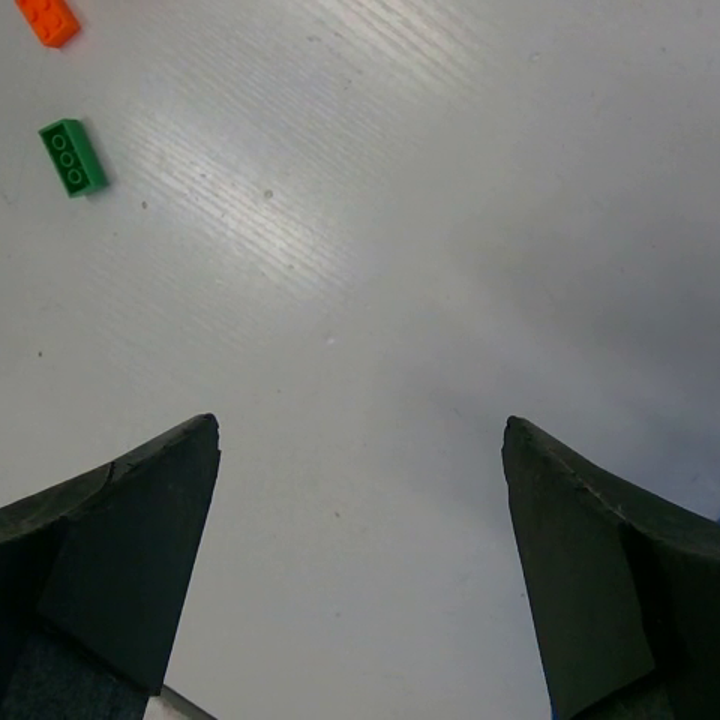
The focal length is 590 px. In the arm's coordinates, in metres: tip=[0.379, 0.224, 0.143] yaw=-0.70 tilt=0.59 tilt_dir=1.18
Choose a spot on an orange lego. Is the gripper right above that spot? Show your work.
Orange lego: at (53, 30)
Spot straight below the gripper: (427, 310)
Error right in the picture ≈ -0.163 m
Error up in the picture ≈ 0.120 m
Picture right, in the arm's axes = (cos(yaw), sin(yaw)) = (cos(-0.70), sin(-0.70)) = (0.765, -0.644)
Picture up, in the arm's axes = (-sin(yaw), cos(yaw)) = (0.644, 0.765)
Move = error right * picture right + error up * picture up = -0.163 * (0.765, -0.644) + 0.120 * (0.644, 0.765) = (-0.047, 0.197) m
Target = tip + move = (0.379, 0.224) + (-0.047, 0.197) = (0.332, 0.421) m
Length of the move = sqrt((-0.047)^2 + 0.197^2) = 0.203 m
Lined up (within 0.02 m)? 0.203 >= 0.02, so no
